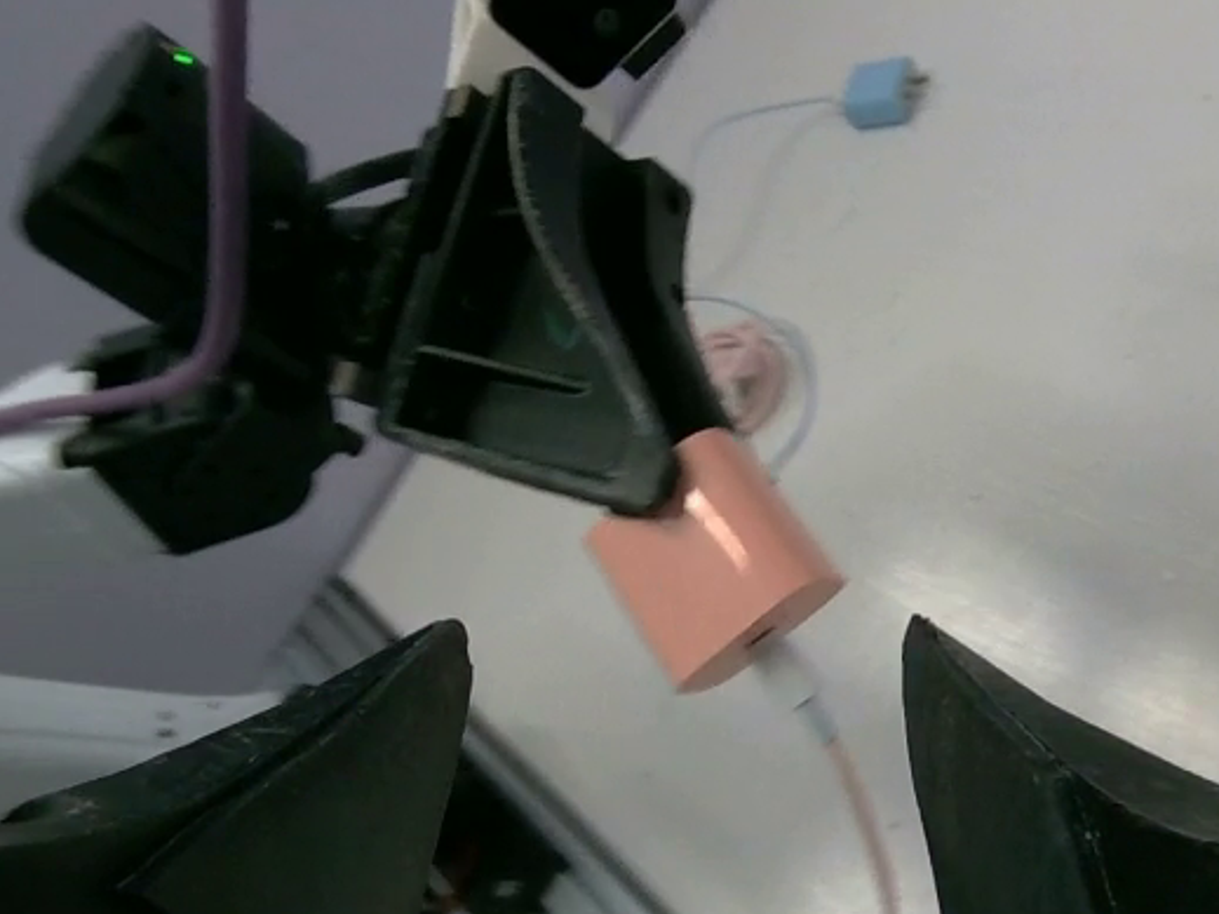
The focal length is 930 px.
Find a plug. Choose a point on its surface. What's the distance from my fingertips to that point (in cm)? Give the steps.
Where the fingertips would meet: pixel (680, 645), depth ≈ 14.9 cm
Plug: pixel (886, 88), depth ≈ 63.7 cm
Forward = object depth - fingertip depth = 63.7 - 14.9 = 48.8 cm
Right of the fingertips ≈ 12.5 cm
Down from the fingertips ≈ -32.6 cm
Total distance = √(forward² + right² + down²) = √(48.8² + 12.5² + (-32.6)²) = 60.0 cm
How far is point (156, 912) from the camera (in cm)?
6.9
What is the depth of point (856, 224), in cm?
63.9
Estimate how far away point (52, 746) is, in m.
0.42
